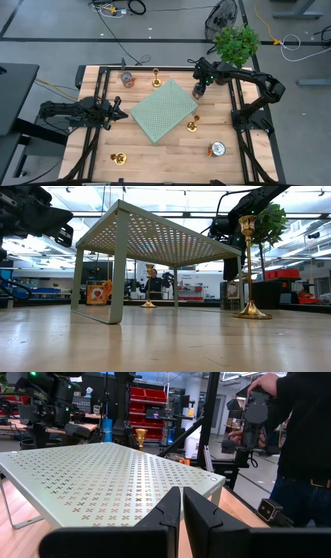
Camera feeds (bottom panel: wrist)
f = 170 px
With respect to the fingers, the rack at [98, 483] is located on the left.
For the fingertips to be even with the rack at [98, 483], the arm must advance 3.7 in.
